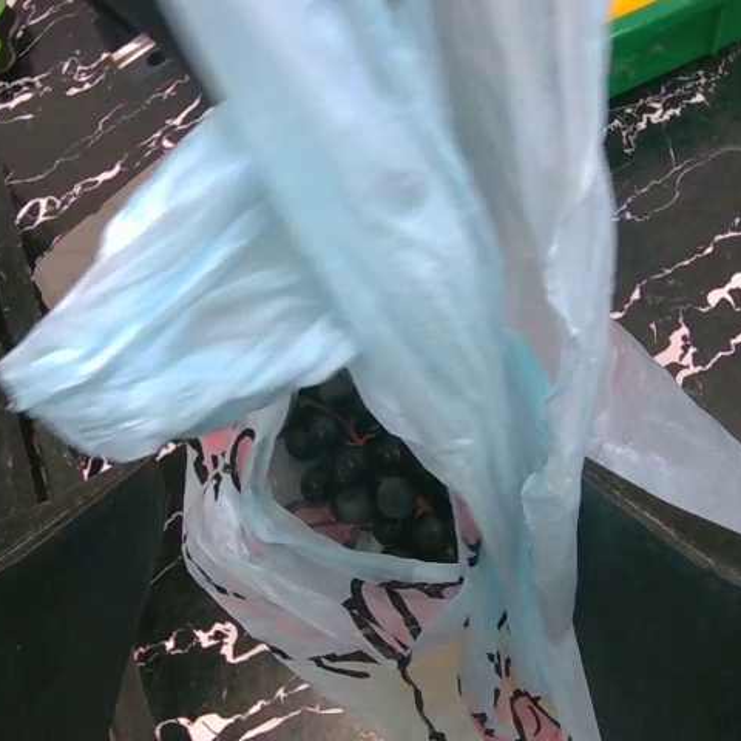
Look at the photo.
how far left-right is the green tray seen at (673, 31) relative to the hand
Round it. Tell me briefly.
From here, 18 centimetres right.

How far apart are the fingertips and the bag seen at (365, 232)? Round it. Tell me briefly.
7 centimetres in a straight line.

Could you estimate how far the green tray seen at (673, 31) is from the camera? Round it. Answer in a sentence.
I'd estimate 36 centimetres.

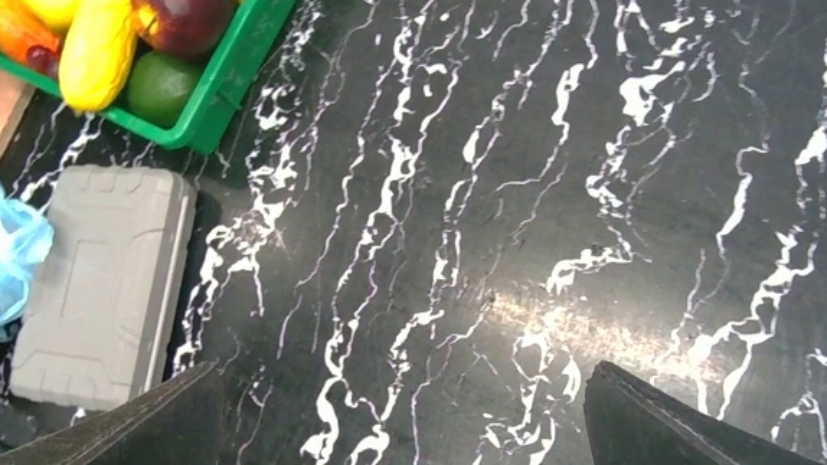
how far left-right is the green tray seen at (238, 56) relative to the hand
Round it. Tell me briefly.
From here, 14 centimetres left.

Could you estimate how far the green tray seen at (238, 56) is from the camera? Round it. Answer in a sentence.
I'd estimate 52 centimetres.

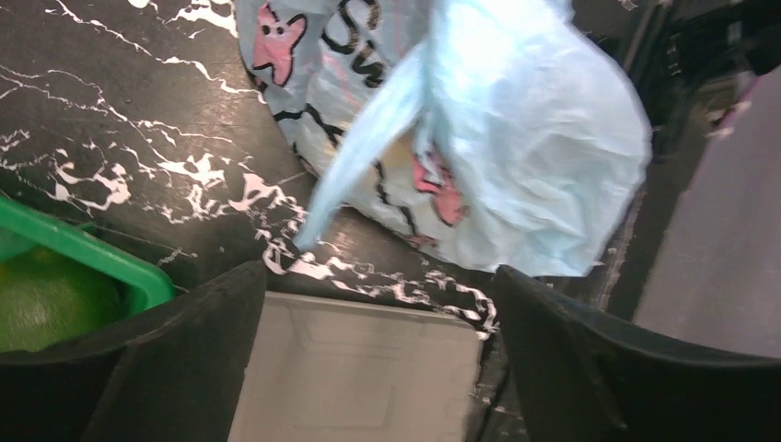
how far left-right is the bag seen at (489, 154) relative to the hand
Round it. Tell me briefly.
From here, 5 centimetres right.

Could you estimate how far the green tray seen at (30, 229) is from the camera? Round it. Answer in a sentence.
I'd estimate 18 centimetres.

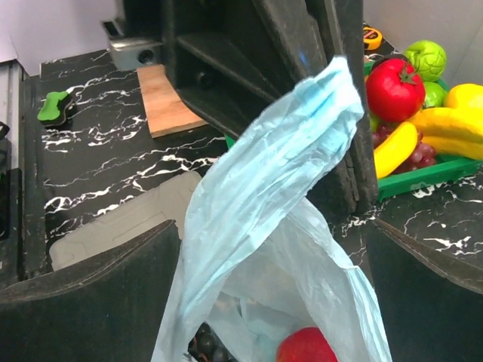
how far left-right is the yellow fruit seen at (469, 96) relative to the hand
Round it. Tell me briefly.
From here, 27 centimetres right.

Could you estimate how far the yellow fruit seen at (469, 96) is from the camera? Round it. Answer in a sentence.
I'd estimate 44 centimetres.

